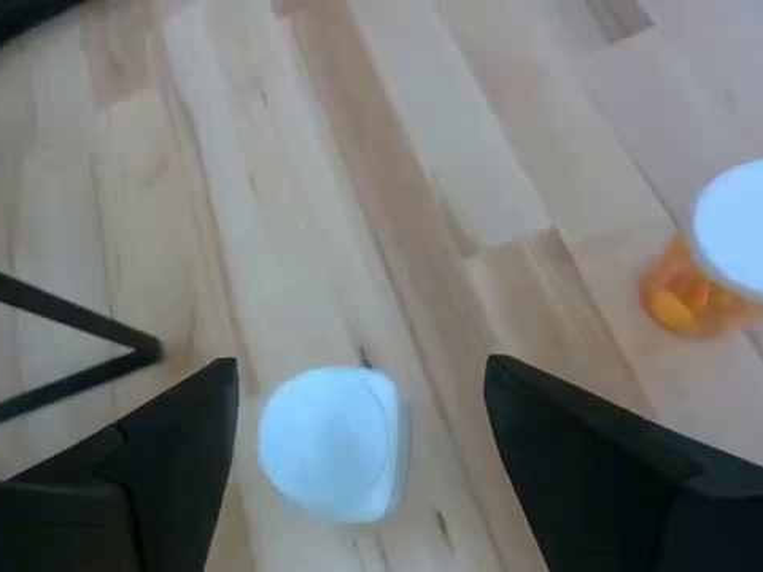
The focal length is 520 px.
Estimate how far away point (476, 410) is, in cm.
21.9
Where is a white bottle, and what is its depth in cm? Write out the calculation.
Position in the image: (333, 442)
Edge pixels: (333, 367), (333, 521)
Apparent size = 521 − 367 = 154 px
True size ≈ 4.4 cm
Depth = focal length × true size ÷ apparent size = 520 × 4.4 ÷ 154 = 14.9 cm
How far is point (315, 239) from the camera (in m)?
0.266
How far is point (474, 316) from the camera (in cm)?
23.1
